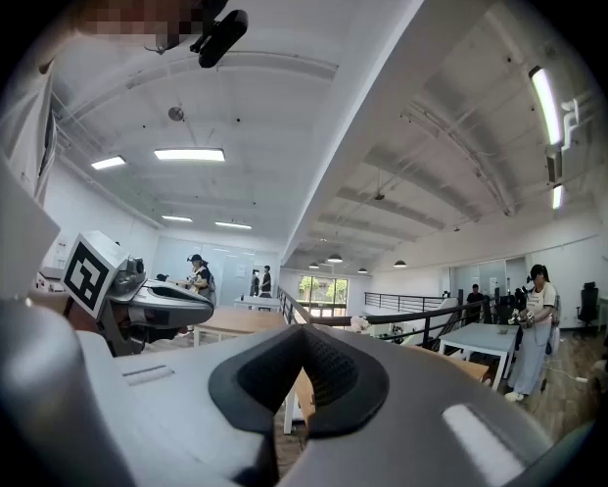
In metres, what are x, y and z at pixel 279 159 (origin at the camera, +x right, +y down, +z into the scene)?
(-0.518, -1.793, 2.902)

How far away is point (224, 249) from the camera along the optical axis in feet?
17.543

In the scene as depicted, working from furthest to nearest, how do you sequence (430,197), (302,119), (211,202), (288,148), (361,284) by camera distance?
(361,284)
(211,202)
(430,197)
(288,148)
(302,119)

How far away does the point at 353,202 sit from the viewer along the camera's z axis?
426.2 cm

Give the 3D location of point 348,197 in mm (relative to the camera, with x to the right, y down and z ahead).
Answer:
(1191, -1252, 3847)

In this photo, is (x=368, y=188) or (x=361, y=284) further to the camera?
(x=361, y=284)

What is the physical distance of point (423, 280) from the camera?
5177 mm

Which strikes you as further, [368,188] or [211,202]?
[211,202]

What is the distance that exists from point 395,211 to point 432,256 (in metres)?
2.909

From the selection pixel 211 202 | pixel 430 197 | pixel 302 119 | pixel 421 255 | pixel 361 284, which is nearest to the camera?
pixel 302 119

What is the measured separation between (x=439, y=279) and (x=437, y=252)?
1081 millimetres

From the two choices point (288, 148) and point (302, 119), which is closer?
point (302, 119)

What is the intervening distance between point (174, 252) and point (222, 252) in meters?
2.025

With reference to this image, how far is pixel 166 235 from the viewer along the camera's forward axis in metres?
4.811

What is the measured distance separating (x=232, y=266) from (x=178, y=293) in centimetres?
577.4

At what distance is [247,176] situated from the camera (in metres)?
3.496

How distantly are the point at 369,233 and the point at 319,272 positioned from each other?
9.556 ft

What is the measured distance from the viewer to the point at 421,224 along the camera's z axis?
4.843 m

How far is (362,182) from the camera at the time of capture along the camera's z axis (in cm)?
341.6

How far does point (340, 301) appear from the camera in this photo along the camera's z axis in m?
6.954

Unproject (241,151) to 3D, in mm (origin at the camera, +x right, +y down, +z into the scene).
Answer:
(-1299, -1925, 2686)

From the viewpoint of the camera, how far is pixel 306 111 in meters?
1.832

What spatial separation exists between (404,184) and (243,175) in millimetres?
4055
